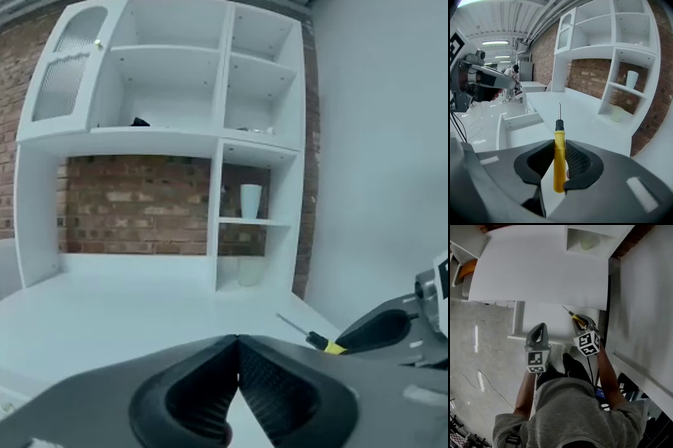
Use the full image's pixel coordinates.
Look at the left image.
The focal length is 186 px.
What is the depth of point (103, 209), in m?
0.740
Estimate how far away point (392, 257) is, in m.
0.593
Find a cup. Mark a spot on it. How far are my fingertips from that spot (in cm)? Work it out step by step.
Where the fingertips would meet: pixel (254, 332), depth ≈ 11.0 cm
Cup: pixel (252, 198), depth ≈ 67.7 cm
Forward = object depth - fingertip depth = 67.7 - 11.0 = 56.7 cm
Right of the fingertips ≈ 2.9 cm
Down from the fingertips ≈ -23.4 cm
Straight-line distance = √(forward² + right² + down²) = √(56.7² + 2.9² + (-23.4)²) = 61.4 cm
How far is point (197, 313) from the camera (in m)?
0.487
